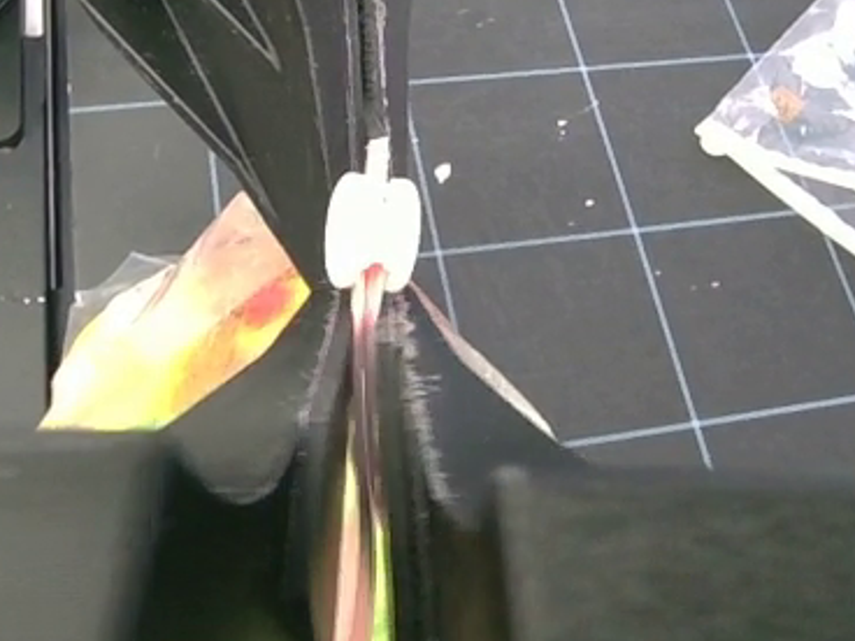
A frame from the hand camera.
Is the small white slider at (375, 231) less than 0.011 m from where the fingers end?

no

